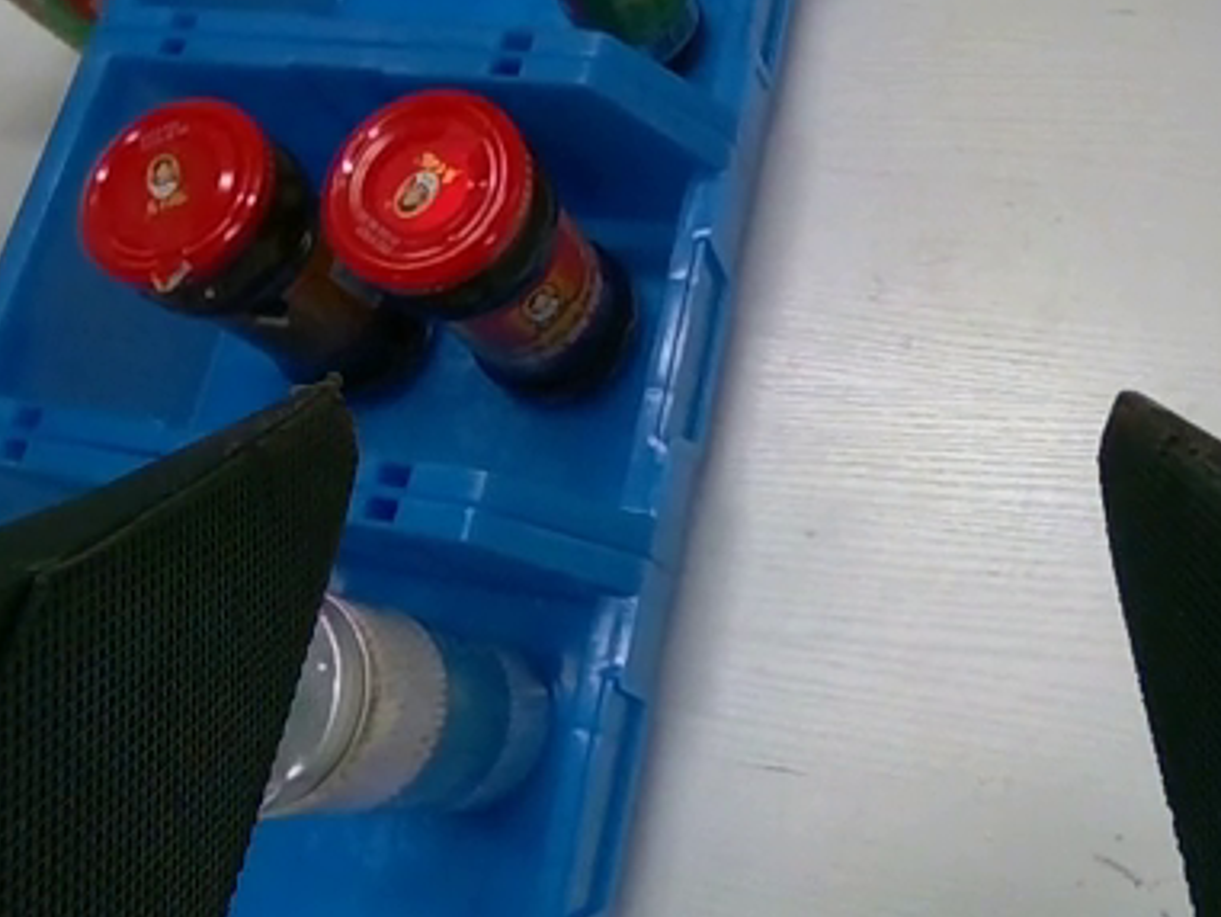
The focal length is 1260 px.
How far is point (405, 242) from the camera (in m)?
0.374
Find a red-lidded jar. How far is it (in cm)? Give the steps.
Position in the image: (450, 222)
Edge pixels: (436, 315), (543, 171)
Apparent size = √((543 - 436)² + (315 - 171)²) = 179 px
Real size ≈ 5.5 cm
Distance from the camera = focal length · real size / apparent size = 1260 · 5.5 / 179 = 38.7 cm
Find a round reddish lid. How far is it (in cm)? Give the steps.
Position in the image: (181, 190)
Edge pixels: (105, 267), (252, 120)
Apparent size = √((252 - 105)² + (267 - 120)²) = 208 px
Real size ≈ 6.4 cm
Distance from the camera = focal length · real size / apparent size = 1260 · 6.4 / 208 = 38.8 cm
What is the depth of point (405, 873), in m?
0.436
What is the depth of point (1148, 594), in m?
0.130
